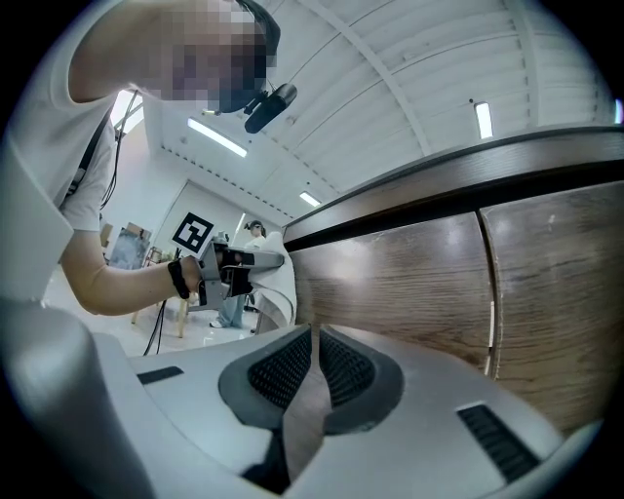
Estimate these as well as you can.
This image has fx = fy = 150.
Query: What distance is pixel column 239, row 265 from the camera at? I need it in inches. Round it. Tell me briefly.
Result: Measured from the camera, pixel column 239, row 265 is 9 inches away.
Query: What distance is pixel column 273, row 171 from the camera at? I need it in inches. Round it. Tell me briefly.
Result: Measured from the camera, pixel column 273, row 171 is 113 inches away.
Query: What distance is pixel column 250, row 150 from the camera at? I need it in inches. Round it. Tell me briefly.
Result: Measured from the camera, pixel column 250, row 150 is 95 inches away.
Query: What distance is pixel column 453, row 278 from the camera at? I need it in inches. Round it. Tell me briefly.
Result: Measured from the camera, pixel column 453, row 278 is 4 inches away.
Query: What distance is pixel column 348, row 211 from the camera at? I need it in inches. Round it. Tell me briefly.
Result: Measured from the camera, pixel column 348, row 211 is 9 inches away.
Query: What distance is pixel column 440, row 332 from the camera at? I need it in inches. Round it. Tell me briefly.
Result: Measured from the camera, pixel column 440, row 332 is 4 inches away.
